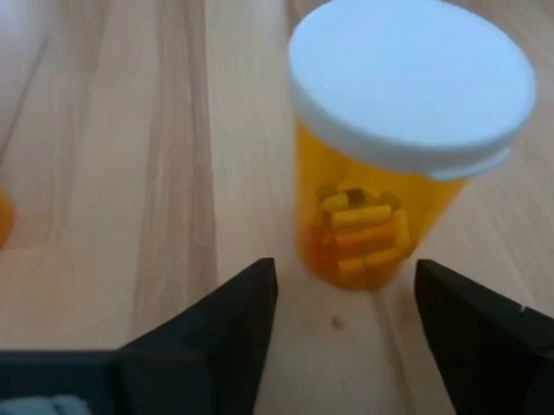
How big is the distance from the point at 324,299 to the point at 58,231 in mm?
82

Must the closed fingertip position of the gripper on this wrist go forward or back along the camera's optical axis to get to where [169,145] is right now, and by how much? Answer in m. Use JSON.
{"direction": "forward", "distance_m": 0.027}

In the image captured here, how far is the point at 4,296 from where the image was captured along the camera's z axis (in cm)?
10.6

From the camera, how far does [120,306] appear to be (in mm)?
104

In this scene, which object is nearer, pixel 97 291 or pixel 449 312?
pixel 449 312

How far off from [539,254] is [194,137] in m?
0.121

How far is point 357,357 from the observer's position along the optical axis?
3.76 inches

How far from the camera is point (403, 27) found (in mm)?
64

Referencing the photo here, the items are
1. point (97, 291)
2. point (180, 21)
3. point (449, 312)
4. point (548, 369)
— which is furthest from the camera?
point (180, 21)

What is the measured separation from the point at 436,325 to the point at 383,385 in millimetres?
20

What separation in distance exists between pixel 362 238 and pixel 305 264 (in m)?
0.033

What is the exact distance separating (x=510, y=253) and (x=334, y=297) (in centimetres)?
5.9

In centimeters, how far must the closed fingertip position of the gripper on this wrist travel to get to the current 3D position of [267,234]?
2.6

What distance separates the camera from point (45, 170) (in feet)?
0.422

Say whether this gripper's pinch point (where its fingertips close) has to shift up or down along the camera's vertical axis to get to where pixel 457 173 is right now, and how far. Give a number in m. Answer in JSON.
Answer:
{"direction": "up", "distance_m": 0.024}

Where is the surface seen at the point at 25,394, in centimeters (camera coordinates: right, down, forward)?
(-2.5, 1.8, 3.9)

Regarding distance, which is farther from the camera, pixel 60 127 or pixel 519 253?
pixel 60 127

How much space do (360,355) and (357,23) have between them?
3.07 inches

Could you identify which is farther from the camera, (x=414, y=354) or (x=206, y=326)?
(x=414, y=354)

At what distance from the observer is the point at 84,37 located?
167 millimetres

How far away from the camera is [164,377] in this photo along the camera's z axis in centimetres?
4.5

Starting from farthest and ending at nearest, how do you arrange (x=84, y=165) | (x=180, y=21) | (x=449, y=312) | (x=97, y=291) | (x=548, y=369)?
(x=180, y=21) → (x=84, y=165) → (x=97, y=291) → (x=449, y=312) → (x=548, y=369)

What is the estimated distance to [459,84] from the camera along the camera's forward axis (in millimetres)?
56

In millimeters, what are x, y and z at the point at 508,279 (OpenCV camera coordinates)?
(70, 22, 107)

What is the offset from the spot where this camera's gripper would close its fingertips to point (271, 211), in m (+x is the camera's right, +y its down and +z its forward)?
(-0.021, -0.018, 0.012)

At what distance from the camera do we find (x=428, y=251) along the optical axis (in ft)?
0.366

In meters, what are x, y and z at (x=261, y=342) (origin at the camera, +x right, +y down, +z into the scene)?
(-0.003, 0.032, 0.089)
